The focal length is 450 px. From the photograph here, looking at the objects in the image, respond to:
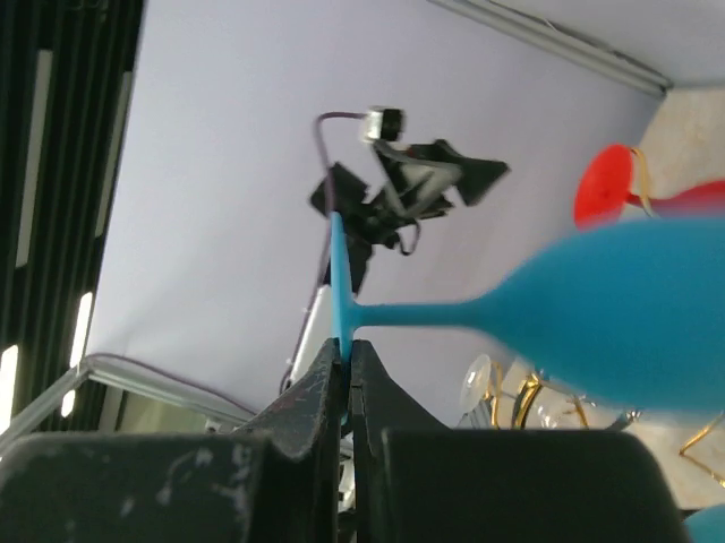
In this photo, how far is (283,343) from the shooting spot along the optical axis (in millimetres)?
1022

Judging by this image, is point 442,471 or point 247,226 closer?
point 442,471

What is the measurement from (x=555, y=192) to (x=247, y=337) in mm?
742

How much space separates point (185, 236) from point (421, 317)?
0.883 m

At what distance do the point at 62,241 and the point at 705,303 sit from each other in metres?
2.980

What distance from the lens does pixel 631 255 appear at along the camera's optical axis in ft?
0.479

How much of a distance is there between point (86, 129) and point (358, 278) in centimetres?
247.7

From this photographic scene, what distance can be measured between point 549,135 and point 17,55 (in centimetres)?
236.7

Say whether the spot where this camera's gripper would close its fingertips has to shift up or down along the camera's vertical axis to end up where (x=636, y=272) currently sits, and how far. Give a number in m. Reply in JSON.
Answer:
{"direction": "up", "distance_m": 0.021}

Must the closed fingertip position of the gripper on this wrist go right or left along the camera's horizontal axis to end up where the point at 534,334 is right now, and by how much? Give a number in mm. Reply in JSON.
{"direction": "right", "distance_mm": 63}

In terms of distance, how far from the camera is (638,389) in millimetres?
139

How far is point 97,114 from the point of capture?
244.8 cm

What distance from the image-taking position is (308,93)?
825 millimetres

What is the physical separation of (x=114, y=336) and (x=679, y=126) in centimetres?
121.3

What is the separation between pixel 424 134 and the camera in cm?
85.3

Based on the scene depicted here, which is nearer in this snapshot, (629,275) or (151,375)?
(629,275)

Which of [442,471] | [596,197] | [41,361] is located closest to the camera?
[442,471]

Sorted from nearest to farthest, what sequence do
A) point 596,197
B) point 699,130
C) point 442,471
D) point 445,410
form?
1. point 442,471
2. point 596,197
3. point 699,130
4. point 445,410

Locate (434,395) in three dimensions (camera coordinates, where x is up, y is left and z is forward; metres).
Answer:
(-0.301, -0.180, 1.111)

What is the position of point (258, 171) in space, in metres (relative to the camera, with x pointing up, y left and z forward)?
(0.208, 0.207, 0.885)

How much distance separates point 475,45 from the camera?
2.598 feet

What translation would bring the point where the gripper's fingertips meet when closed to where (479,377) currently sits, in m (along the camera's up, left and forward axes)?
(-0.093, -0.133, 0.341)

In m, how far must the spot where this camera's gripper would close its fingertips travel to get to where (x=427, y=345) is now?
0.928

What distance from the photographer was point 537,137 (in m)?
0.854

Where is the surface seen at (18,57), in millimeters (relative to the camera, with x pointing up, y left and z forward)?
(1000, 1573, 2011)

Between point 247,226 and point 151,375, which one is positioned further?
point 151,375

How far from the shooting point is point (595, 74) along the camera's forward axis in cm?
80.7
